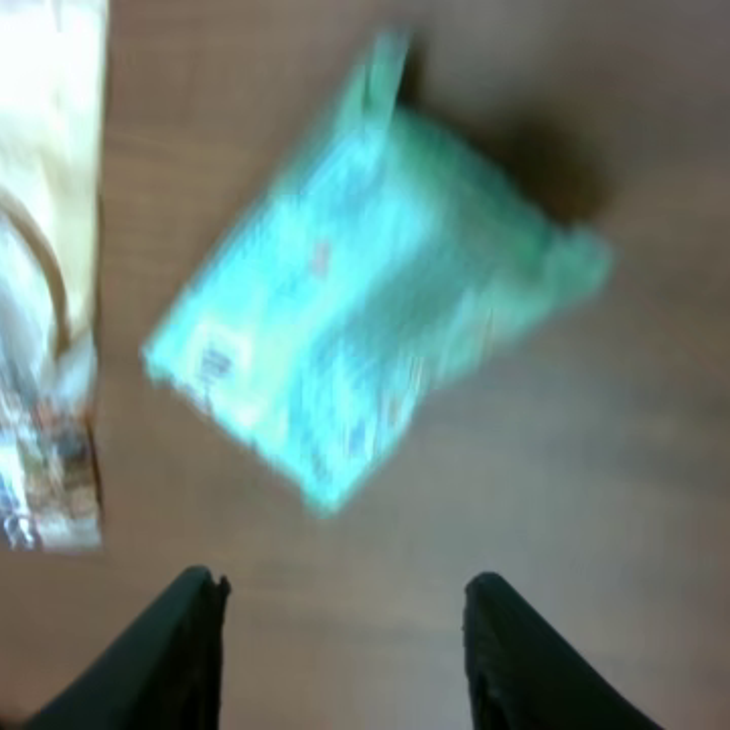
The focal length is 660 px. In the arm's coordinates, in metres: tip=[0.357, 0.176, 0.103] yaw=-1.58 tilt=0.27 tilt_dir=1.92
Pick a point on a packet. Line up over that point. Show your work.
Packet: at (390, 264)
Going straight down, the gripper lands at: (441, 348)
Error right in the image: about -0.014 m
Error up in the image: about 0.020 m
Image right, in the arm's axes = (cos(yaw), sin(yaw)) = (cos(-1.58), sin(-1.58)) = (-0.009, -1.000)
Image up, in the arm's axes = (-sin(yaw), cos(yaw)) = (1.000, -0.009)
Move = error right * image right + error up * image up = -0.014 * (-0.009, -1.000) + 0.020 * (1.000, -0.009) = (0.020, 0.014) m
New position = tip + move = (0.357, 0.176) + (0.020, 0.014) = (0.377, 0.190) m
Distance to move = sqrt(0.020^2 + 0.014^2) = 0.024 m
Lined up before the move (within 0.02 m)? 0.024 >= 0.02, so no
